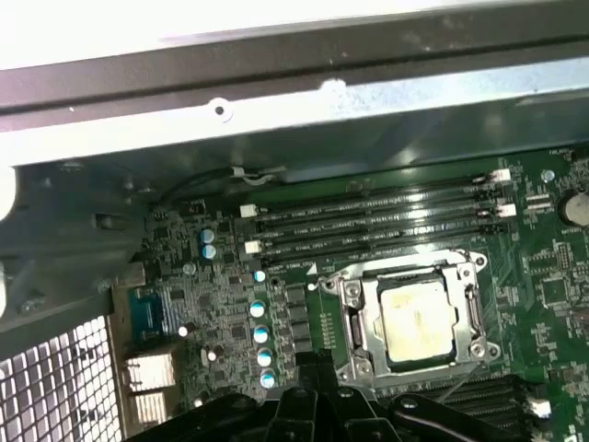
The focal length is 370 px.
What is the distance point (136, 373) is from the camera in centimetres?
18.6

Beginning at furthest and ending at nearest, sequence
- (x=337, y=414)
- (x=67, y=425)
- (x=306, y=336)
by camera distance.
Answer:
(x=306, y=336)
(x=67, y=425)
(x=337, y=414)

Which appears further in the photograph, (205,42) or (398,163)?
(398,163)

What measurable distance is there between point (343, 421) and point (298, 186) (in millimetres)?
147

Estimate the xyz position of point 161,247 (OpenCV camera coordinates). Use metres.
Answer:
(-0.078, 0.013, 0.218)

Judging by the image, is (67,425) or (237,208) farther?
(237,208)

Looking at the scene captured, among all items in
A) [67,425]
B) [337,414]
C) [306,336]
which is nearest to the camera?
[337,414]

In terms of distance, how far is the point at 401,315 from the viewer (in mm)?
213

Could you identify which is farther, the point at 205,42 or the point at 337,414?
the point at 337,414

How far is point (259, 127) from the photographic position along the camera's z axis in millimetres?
72

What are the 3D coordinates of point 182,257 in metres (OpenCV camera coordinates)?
(-0.066, 0.019, 0.218)

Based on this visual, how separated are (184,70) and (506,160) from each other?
0.723 feet

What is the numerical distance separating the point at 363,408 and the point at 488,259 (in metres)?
0.16

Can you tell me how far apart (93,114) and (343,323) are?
0.599 feet

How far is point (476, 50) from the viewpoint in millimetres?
73

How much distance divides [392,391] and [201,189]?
16.4cm

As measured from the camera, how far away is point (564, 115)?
0.14 meters

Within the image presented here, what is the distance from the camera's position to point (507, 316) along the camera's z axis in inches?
8.81

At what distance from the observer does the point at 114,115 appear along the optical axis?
0.233 ft

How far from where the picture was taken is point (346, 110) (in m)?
0.07

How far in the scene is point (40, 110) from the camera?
7.1cm

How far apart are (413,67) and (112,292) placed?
0.18m

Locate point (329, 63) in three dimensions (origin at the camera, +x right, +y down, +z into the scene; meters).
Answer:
(0.007, -0.032, 0.071)
